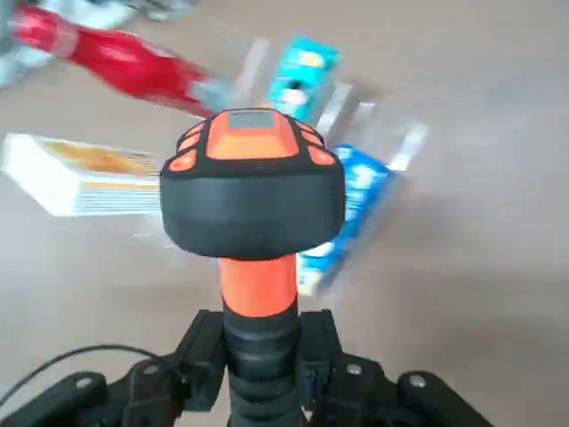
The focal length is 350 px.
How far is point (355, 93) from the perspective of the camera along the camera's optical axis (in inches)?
18.14

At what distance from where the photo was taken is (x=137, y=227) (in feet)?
2.224

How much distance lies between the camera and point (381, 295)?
45.4 cm

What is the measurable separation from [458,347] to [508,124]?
0.871ft

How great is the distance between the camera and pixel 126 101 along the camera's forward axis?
2.226 feet

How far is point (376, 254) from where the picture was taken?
1.494ft

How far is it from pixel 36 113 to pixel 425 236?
92.8cm

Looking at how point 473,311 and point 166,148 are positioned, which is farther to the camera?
point 166,148

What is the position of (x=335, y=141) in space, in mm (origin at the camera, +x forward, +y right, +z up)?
(476, 67, 104)

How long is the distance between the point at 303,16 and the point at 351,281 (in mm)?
384

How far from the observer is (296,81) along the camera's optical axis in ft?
1.183

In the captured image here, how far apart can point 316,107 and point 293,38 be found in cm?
11.9

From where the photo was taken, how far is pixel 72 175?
0.872 feet

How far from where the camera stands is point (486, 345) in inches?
15.69

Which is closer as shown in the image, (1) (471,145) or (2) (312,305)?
(1) (471,145)

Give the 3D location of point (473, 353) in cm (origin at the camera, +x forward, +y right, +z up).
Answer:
(40.6, 22.1, -16.2)

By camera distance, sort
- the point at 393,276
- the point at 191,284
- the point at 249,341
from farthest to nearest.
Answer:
the point at 191,284 → the point at 393,276 → the point at 249,341

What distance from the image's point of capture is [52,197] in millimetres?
269

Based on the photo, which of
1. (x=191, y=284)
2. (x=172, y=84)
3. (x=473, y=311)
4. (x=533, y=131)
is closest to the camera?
(x=172, y=84)

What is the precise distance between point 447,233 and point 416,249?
41 mm

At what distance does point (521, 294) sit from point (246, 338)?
1.268 ft

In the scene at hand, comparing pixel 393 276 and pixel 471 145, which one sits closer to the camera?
pixel 471 145

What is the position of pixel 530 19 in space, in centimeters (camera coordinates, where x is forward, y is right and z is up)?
(36.8, 26.1, 21.3)
